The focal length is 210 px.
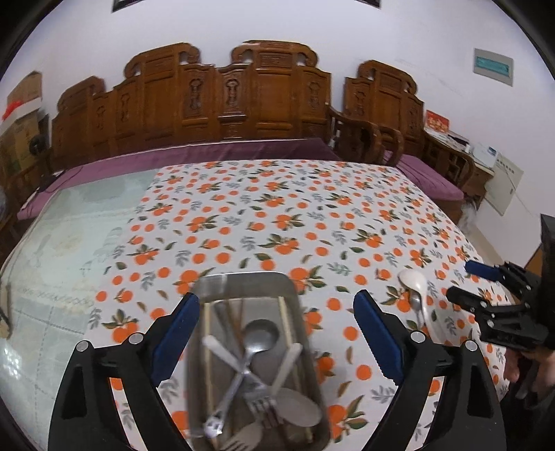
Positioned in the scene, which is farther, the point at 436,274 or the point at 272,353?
the point at 436,274

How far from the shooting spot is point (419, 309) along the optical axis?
27.0 centimetres

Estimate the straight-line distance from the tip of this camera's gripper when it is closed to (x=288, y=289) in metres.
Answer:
0.129

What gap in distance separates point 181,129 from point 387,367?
1348 mm

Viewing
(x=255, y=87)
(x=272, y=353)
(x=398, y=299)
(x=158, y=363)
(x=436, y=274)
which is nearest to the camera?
(x=158, y=363)

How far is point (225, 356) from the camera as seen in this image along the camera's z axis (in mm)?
211

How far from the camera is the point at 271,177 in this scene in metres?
0.545

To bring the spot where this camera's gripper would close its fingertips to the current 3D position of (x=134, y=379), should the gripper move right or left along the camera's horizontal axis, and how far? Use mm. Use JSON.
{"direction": "left", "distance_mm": 47}

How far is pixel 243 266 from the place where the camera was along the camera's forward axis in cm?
32.3

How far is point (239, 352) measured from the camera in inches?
8.69

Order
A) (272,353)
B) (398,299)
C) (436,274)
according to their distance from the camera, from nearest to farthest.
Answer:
(272,353), (398,299), (436,274)

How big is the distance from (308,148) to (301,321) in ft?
3.365

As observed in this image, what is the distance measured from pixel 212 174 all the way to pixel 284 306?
422 millimetres

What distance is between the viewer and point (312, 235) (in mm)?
386

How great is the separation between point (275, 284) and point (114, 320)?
241 millimetres

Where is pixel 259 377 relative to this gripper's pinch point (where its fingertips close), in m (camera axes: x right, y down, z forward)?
(-0.019, 0.123, 0.069)

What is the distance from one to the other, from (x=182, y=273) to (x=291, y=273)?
166mm

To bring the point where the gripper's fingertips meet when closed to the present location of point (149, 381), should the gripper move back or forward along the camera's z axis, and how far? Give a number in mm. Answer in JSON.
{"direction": "back", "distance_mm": 81}

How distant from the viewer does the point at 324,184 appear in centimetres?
54.2

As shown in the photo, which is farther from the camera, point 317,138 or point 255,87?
point 317,138

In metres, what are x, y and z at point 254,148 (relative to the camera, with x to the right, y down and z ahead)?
(-0.112, -0.439, 1.007)

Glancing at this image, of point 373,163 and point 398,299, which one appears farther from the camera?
point 373,163

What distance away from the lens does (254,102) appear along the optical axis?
3.484 feet

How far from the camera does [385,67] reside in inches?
38.39

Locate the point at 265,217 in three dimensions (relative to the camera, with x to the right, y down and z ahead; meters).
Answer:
(-0.023, -0.036, 0.417)

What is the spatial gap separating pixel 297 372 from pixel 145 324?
0.673 ft

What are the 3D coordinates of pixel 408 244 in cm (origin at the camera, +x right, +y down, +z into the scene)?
(27.4, 1.8, 38.3)
